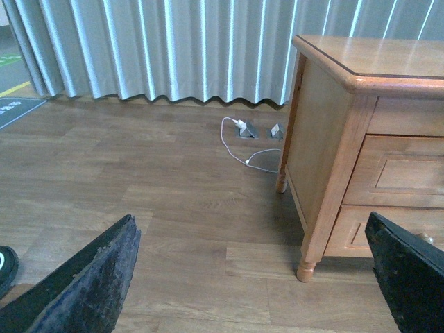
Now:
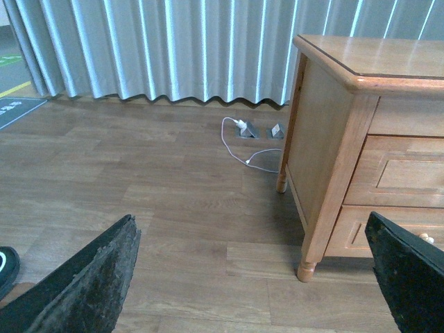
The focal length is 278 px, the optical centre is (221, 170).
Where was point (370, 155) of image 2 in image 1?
[368, 154]
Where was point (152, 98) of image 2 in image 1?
[151, 98]
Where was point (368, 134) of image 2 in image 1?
[366, 134]
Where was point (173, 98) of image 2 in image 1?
[172, 98]
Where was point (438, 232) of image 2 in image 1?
[437, 232]
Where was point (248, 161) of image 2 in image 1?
[247, 162]
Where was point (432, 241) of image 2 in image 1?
[431, 241]
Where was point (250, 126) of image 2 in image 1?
[249, 126]
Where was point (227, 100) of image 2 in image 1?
[227, 100]
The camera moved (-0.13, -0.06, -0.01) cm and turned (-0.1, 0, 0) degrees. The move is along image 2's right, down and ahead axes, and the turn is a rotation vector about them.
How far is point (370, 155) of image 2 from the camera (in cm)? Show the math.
Same point in image 1: (368, 154)
Lens distortion: small
Without the rotation = (368, 154) rotated by (0.1, 0, 0) degrees = (368, 154)
Disparity in x = 368 - 370 = -2 px, too small to triangulate
Depth ~ 46.5 cm
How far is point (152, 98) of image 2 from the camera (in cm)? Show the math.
Same point in image 1: (151, 98)
Lens distortion: small
Without the rotation = (151, 98) rotated by (0.1, 0, 0) degrees = (151, 97)
Disparity in x = 151 - 152 = -1 px, too small to triangulate
Depth ~ 165.0 cm
